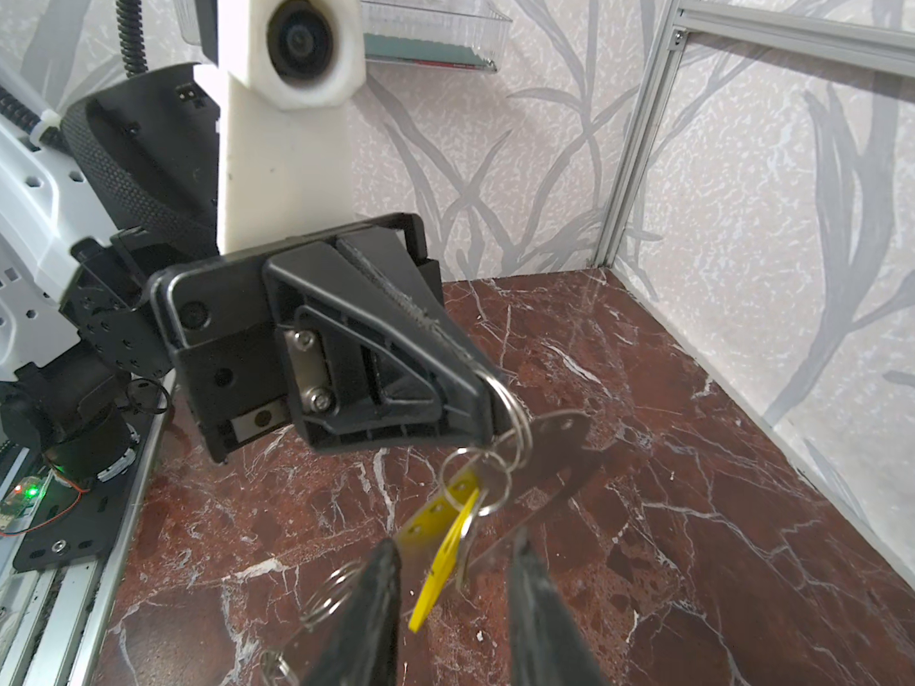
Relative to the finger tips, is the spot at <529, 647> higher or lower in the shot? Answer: lower
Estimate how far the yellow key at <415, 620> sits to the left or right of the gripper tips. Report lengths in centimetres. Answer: 1.5cm left
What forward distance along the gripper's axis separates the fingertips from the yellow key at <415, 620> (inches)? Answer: 2.6in
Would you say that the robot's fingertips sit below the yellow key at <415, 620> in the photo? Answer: no
